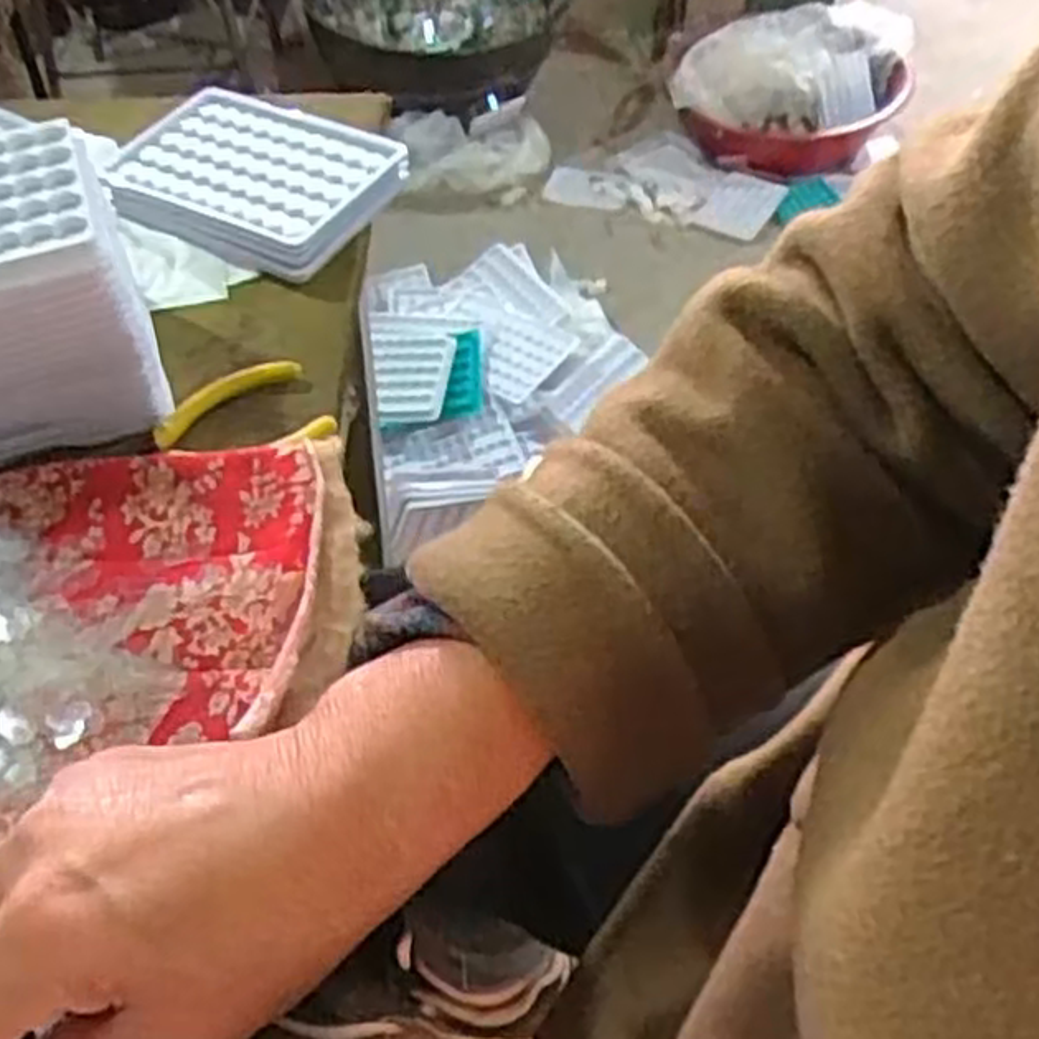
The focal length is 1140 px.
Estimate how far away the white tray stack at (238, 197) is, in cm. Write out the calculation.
Opposite edges: (126, 145), (373, 219)
Actual span ≈ 12.9 cm
Span in the image = √((373 - 126)² + (219 - 145)²) = 258 px
Depth = focal length · actual span / span in the image = 1140 · 12.9 / 258 = 57.0 cm
